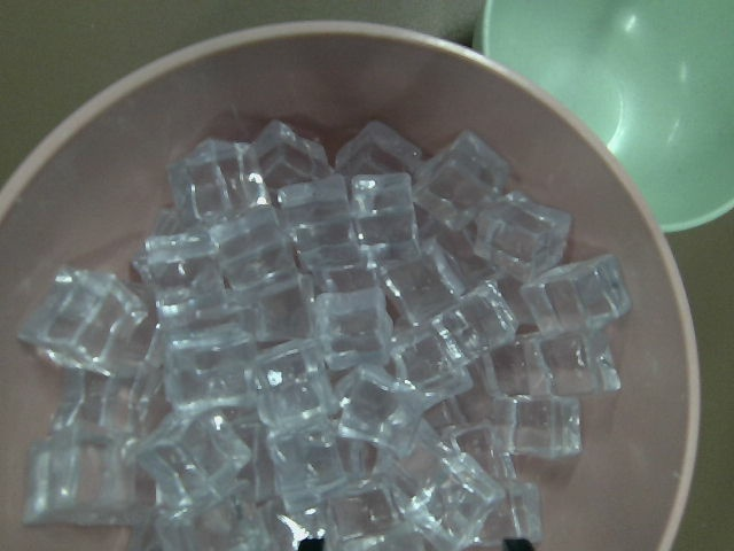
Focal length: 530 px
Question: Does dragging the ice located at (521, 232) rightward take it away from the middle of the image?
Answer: Yes

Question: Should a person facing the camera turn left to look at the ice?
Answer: Yes

